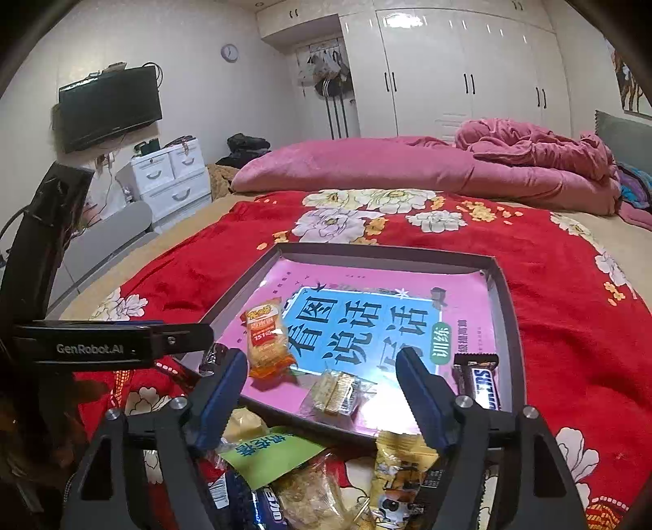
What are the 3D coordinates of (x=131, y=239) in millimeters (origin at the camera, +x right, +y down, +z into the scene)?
(-1042, -250, 1048)

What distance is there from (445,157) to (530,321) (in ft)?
1.800

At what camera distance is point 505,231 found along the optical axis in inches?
12.88

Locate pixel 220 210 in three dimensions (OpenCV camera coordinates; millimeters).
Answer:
(-326, -238, 725)

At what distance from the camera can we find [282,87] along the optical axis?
2.422 m

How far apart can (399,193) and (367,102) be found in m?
2.298

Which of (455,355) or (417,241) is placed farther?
(417,241)

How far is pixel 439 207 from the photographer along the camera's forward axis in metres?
0.431

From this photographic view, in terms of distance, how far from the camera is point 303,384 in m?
0.204

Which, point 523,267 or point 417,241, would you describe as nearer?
point 523,267

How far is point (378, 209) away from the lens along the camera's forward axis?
47.8 cm

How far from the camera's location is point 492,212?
1.308 feet

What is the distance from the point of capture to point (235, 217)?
55.9cm

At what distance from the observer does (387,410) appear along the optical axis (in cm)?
17.0

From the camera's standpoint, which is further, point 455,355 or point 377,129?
point 377,129

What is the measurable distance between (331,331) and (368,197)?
385mm

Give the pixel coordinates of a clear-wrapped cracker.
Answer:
(336, 393)

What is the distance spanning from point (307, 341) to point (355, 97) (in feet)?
8.982
